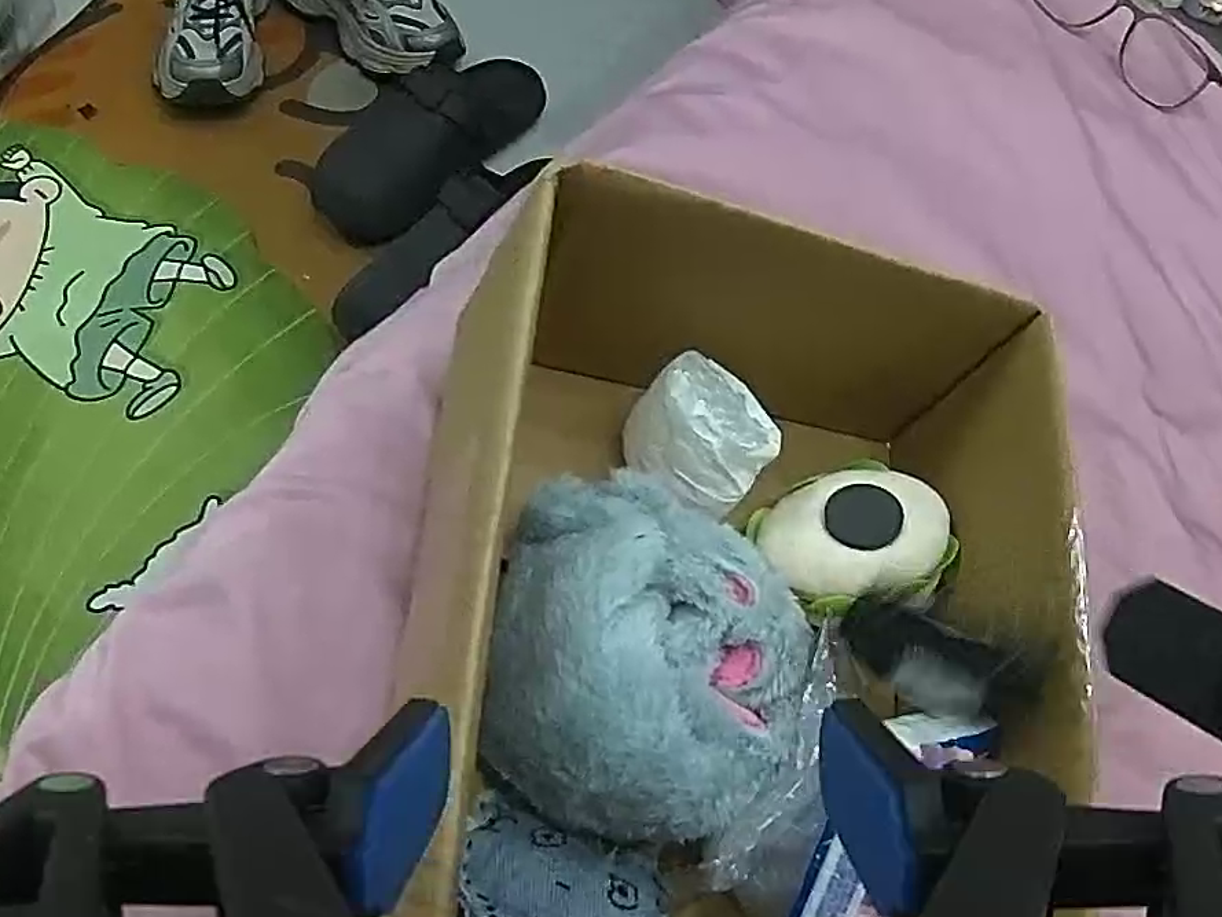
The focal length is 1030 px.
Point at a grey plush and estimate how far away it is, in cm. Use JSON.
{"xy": [621, 600], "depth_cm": 24.1}
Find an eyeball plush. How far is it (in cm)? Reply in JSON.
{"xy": [866, 531], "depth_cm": 30.0}
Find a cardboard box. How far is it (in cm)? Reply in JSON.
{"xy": [873, 358], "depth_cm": 31.9}
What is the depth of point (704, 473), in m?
0.297
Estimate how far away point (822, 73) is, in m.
0.452
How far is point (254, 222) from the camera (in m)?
0.881
